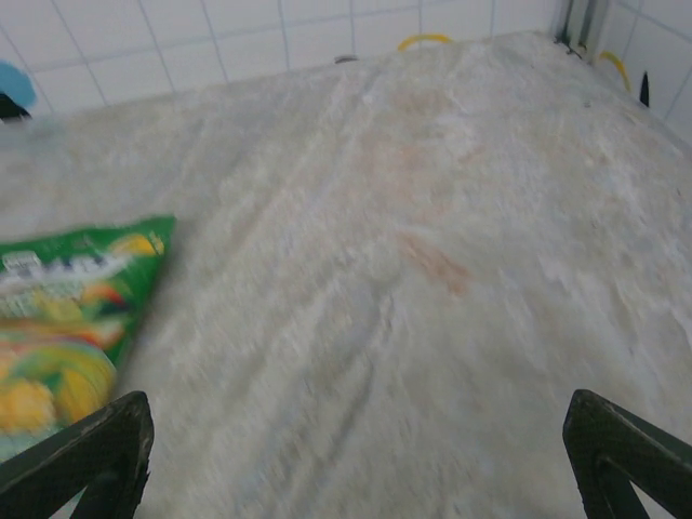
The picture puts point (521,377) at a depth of 18.8 centimetres.
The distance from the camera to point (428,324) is 21.3 centimetres.
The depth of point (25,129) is 43.1 centimetres.
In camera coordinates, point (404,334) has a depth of 21.1 centimetres.
